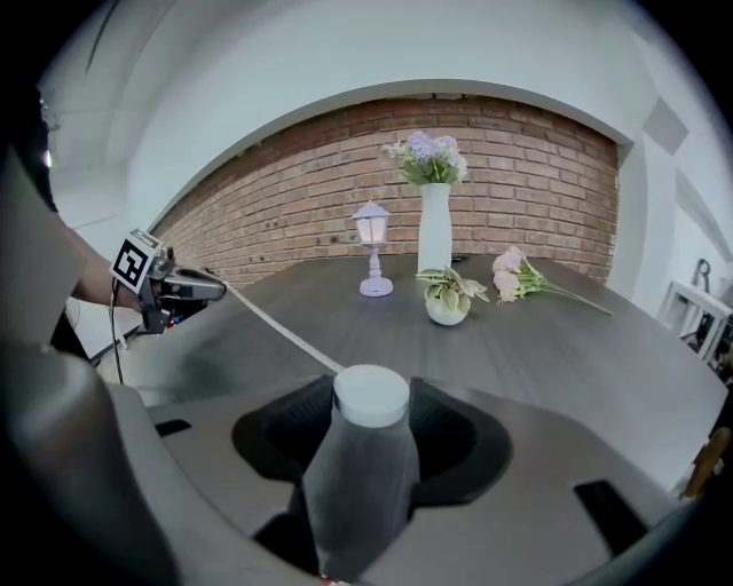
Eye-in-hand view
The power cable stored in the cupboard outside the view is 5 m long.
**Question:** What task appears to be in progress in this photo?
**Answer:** A gripper appears to be handling a white-topped container at a table decorated with plants.

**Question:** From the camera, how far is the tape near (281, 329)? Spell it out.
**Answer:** Two hundred seventy-two millimetres

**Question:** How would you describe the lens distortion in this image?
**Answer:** Strong fisheye distortion with dark corners

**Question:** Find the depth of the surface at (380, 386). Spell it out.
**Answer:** One hundred one millimetres

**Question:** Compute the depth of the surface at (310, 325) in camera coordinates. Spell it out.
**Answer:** Two hundred seventy-seven millimetres

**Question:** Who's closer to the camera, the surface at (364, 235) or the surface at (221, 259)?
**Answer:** The surface at (364, 235)

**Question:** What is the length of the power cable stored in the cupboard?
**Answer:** 5 m

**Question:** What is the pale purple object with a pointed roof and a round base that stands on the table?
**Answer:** A decorative lantern-style lamp

